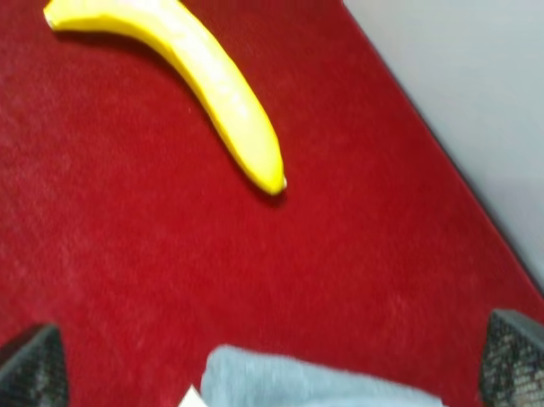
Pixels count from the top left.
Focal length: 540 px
I need to line up with the banana located at <189, 67>. How far sideways in centimetres?
4.5 cm left.
How far is the banana located at <189, 67> in front of your fingers, counting only the gripper's forward direction in centimetres?
25.7 cm.
In the wrist cam view, is the banana located at <189, 67> up or down from where the gripper points, and by how much in centimetres?
3.1 cm up.
